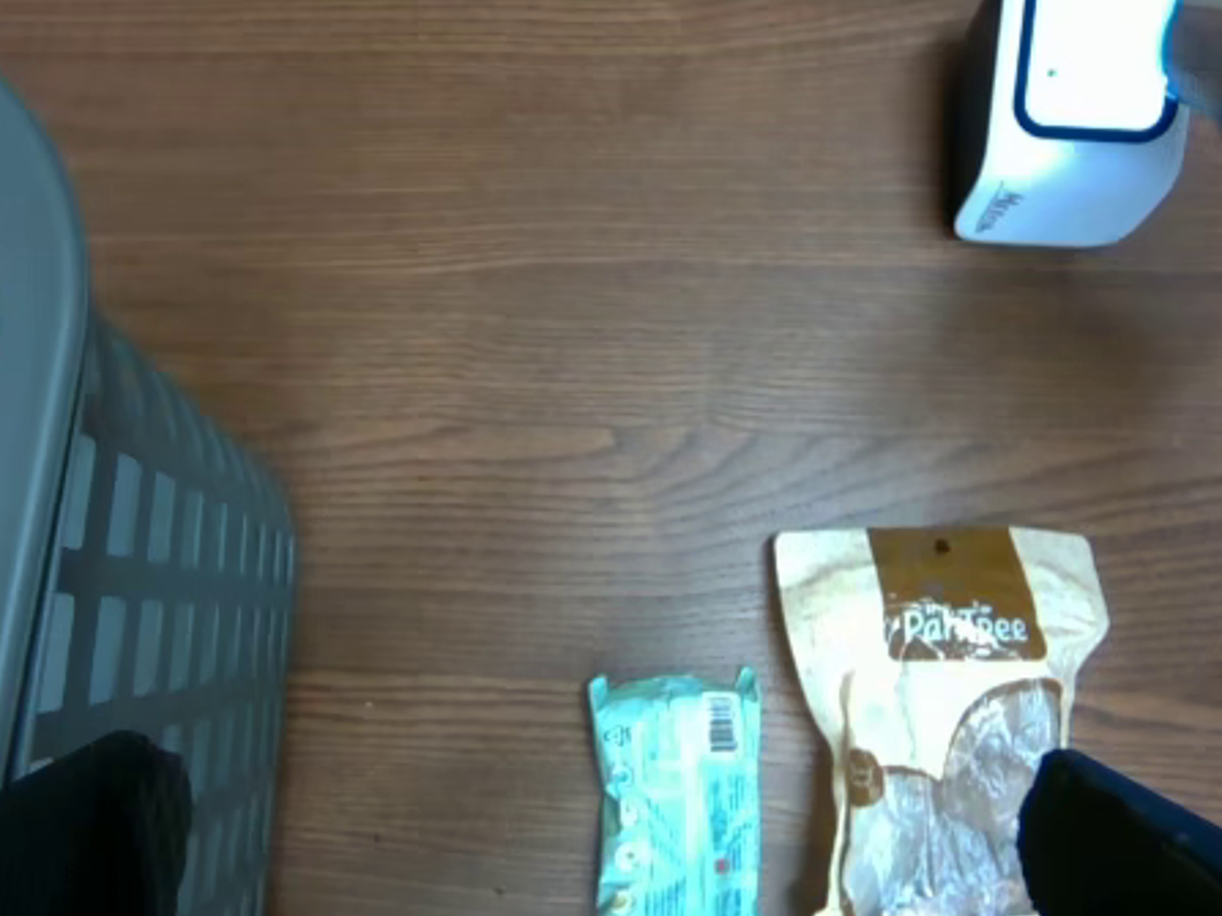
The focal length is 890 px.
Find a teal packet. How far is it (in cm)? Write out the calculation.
Position in the image: (676, 725)
Edge pixels: (601, 822), (759, 816)
Span in pixels = sqrt((759 - 601)^2 + (822 - 816)^2) = 158 px
True span: about 6.9 cm
Depth = focal length * true span / span in pixels = 890 * 6.9 / 158 = 38.9 cm
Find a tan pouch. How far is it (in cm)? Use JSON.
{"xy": [949, 619], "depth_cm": 39.0}
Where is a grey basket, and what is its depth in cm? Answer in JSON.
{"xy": [6, 537], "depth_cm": 13.1}
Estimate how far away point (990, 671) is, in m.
0.384
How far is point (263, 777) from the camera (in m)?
0.372
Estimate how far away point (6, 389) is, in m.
0.133
